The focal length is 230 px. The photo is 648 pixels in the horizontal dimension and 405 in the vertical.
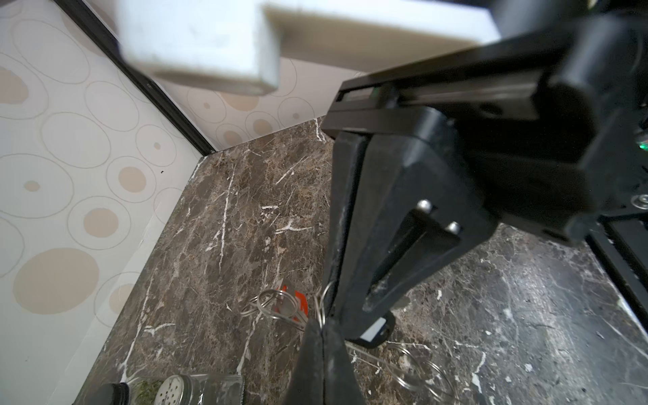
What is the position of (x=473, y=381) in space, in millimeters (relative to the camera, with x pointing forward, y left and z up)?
(202, -137, -149)

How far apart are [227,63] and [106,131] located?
0.654m

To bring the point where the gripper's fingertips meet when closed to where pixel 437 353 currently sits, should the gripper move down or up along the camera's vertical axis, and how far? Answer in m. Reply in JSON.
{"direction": "down", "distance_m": 0.088}

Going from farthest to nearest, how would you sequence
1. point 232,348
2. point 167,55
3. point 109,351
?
1. point 109,351
2. point 232,348
3. point 167,55

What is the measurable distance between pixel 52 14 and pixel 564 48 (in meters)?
0.771

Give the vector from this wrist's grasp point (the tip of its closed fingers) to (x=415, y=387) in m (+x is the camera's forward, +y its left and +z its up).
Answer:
(0.121, -0.090, -0.113)

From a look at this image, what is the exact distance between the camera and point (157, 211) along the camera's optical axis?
57.2cm

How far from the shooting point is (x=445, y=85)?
2.77 inches

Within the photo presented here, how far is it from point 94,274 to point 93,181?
17.6cm

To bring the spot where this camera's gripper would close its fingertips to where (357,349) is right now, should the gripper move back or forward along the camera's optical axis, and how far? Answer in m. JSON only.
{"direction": "forward", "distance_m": 0.154}

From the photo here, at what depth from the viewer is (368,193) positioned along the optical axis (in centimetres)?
8.0

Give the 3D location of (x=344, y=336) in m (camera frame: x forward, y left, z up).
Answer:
(0.098, -0.010, -0.054)

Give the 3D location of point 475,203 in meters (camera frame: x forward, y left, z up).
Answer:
(0.084, -0.057, 0.000)

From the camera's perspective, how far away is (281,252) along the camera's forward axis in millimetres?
364

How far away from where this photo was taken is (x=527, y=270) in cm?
23.1

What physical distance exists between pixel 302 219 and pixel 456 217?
1.025 ft

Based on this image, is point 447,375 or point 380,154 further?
point 447,375

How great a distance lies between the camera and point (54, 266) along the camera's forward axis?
1.300 feet

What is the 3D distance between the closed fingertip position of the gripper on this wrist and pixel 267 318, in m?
0.249

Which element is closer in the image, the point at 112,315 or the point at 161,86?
the point at 112,315

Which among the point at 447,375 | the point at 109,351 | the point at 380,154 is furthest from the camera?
the point at 109,351

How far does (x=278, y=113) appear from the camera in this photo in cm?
62.8

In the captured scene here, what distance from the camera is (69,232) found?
1.380ft

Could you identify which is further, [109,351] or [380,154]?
[109,351]

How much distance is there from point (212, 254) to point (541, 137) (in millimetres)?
461

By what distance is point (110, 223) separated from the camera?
0.481 metres

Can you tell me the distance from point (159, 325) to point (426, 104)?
48.6cm
